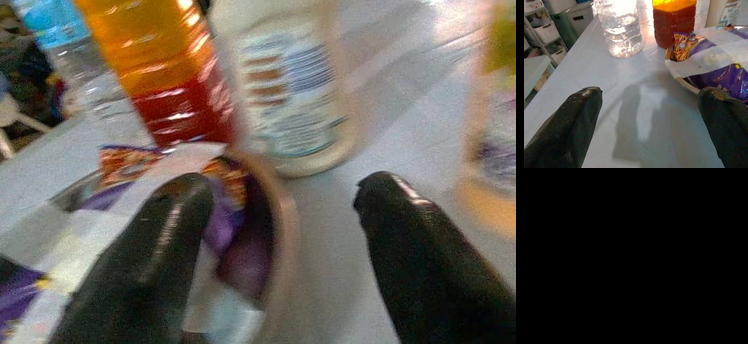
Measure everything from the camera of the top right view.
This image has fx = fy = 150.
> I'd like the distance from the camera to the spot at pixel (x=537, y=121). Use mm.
The camera is separated from the spot at pixel (x=537, y=121) by 179 millimeters.
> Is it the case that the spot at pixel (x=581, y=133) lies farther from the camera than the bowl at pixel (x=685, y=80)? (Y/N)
N
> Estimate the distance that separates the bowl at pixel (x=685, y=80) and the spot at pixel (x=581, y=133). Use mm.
The direct distance between the bowl at pixel (x=685, y=80) and the spot at pixel (x=581, y=133) works out to 113 millimeters.
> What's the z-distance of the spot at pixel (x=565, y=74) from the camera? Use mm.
The estimated depth of the spot at pixel (x=565, y=74) from the camera is 252 millimeters.
